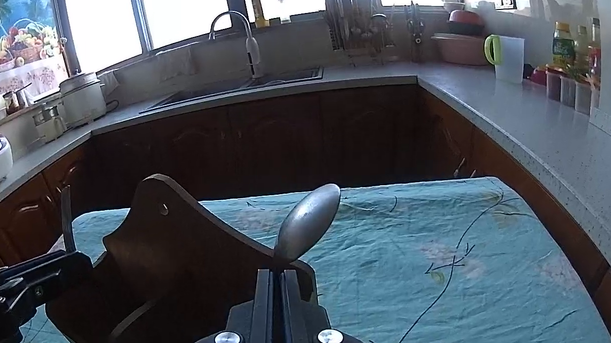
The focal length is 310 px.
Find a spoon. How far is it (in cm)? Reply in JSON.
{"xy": [310, 217], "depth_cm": 12.5}
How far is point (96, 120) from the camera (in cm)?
152.8
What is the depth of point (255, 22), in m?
1.421
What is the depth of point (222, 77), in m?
1.578
